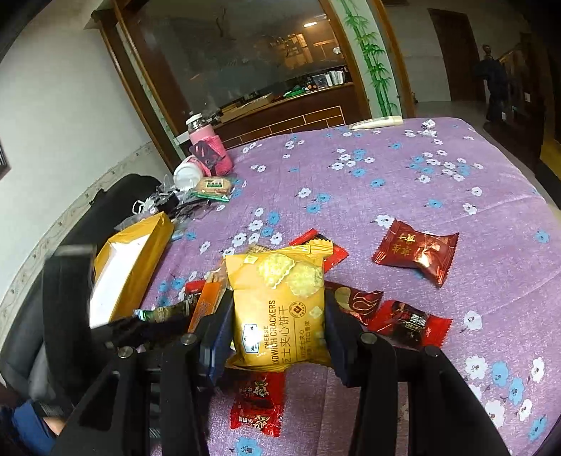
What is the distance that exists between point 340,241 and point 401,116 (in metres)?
1.24

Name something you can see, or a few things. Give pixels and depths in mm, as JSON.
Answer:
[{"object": "red wrapper", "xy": [258, 405], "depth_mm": 123}, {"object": "counter", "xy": [387, 183], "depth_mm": 294}, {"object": "dark red candy", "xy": [417, 249], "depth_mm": 166}, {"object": "yellow cheese cracker pack", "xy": [279, 312], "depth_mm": 101}]

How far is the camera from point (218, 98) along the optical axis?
1316 millimetres

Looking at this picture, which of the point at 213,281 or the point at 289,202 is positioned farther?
the point at 289,202

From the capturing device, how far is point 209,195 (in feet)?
1.44

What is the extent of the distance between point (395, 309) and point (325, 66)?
134.1 cm

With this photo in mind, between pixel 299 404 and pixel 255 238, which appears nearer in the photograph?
pixel 299 404

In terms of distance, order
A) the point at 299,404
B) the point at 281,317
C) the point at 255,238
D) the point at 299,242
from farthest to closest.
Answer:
the point at 255,238
the point at 299,242
the point at 299,404
the point at 281,317

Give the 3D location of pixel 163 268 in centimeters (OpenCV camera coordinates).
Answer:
(-20.3, 6.8, 33.8)

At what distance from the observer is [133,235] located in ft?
1.44

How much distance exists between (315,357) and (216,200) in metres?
0.40

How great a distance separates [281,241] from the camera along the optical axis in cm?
28.0

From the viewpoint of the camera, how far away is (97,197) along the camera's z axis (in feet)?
3.72

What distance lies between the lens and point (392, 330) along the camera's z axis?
13.6 centimetres

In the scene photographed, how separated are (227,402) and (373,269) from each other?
0.18 m

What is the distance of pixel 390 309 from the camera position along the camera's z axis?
0.15m

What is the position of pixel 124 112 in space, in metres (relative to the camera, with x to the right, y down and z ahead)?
(-1.348, -1.033, 1.365)

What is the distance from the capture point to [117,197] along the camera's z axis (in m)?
1.19
